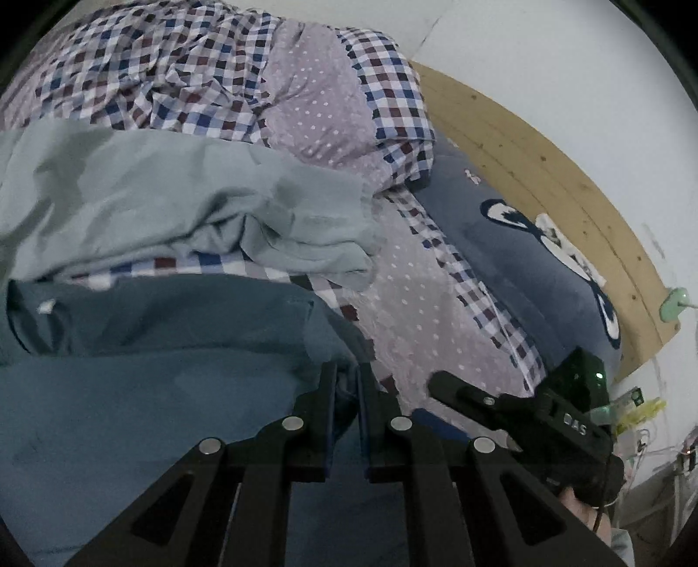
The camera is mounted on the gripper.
Prompt: Quick check: how far is the spot at pixel [399, 302] from the spot at pixel [272, 449] in millimetres? Just the number.
Response: 317

Prompt: Quick check: how far is the spot at pixel [334, 109] from the spot at pixel [359, 191] in millimetres? Just the number.
Response: 233

Prompt: Quick check: how far is the spot at pixel [351, 312] from the spot at pixel [271, 247] in millimetres? Just the number.
Response: 120

Prompt: Quick one: depth of the spot at pixel [545, 285] in millimetres? Just the number.
Response: 407

Prompt: Which one is farther, camera-wise: the spot at pixel [351, 312] or the spot at pixel [399, 302]?
Response: spot at pixel [399, 302]

Prompt: What's nearer the camera in this picture, the spot at pixel [334, 109] or the spot at pixel [272, 449]?
Response: spot at pixel [272, 449]

